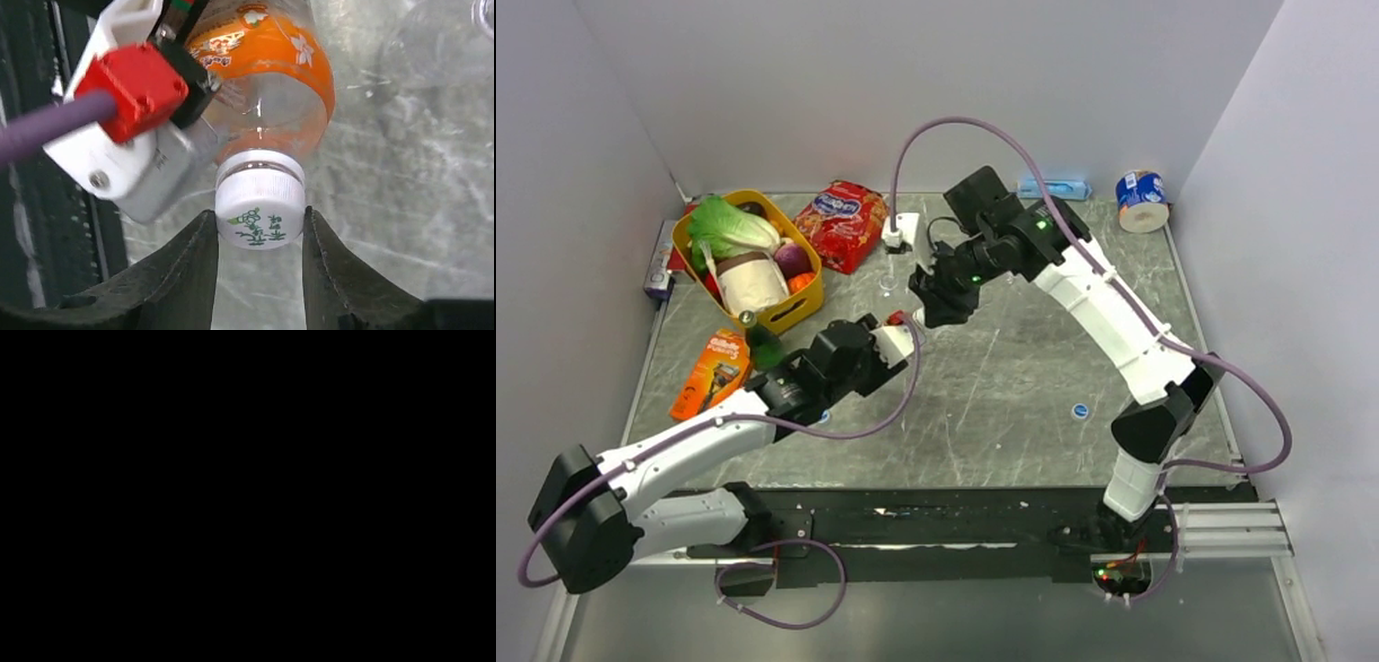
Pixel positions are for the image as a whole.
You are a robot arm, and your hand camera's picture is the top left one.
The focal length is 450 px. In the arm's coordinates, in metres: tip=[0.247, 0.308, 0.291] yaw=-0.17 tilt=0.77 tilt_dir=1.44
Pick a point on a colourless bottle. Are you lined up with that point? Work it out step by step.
Colourless bottle: pixel (469, 33)
Spot straight below the gripper: (258, 221)
Error right in the picture ~ 0.101 m
Error up in the picture ~ 0.077 m
Picture right, in the arm's axes = (cos(yaw), sin(yaw)) = (cos(-0.17), sin(-0.17)) = (0.986, -0.169)
Picture up, in the arm's axes = (-sin(yaw), cos(yaw)) = (0.169, 0.986)
Move = error right * picture right + error up * picture up = 0.101 * (0.986, -0.169) + 0.077 * (0.169, 0.986) = (0.113, 0.059) m
Target = tip + move = (0.247, 0.308) + (0.113, 0.059) = (0.360, 0.367) m
Length of the move = sqrt(0.113**2 + 0.059**2) = 0.127 m
Lined up (within 0.02 m)? 0.127 >= 0.02, so no
